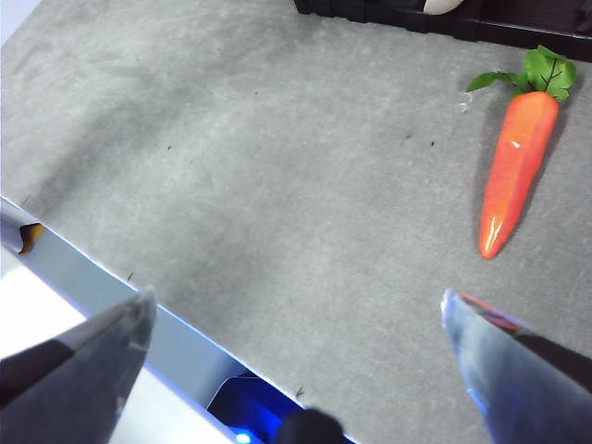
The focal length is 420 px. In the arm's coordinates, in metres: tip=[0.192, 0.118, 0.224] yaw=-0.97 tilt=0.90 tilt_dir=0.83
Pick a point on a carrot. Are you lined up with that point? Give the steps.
Carrot: pixel (541, 85)
Where the gripper would land if lowered straight down: (380, 387)
Gap right in the picture ≈ 0.157 m
Gap up in the picture ≈ 0.227 m
Picture right, in the arm's axes = (cos(yaw), sin(yaw)) = (cos(-0.97), sin(-0.97)) = (0.565, -0.825)
Picture up, in the arm's axes = (-sin(yaw), cos(yaw)) = (0.825, 0.565)
Move = gap right * picture right + gap up * picture up = 0.157 * (0.565, -0.825) + 0.227 * (0.825, 0.565) = (0.276, -0.001) m
Target = tip + move = (0.192, 0.118) + (0.276, -0.001) = (0.468, 0.117) m
Distance to move = sqrt(0.276^2 + (-0.001)^2) = 0.276 m
Lined up (within 0.02 m)? 0.276 >= 0.02, so no
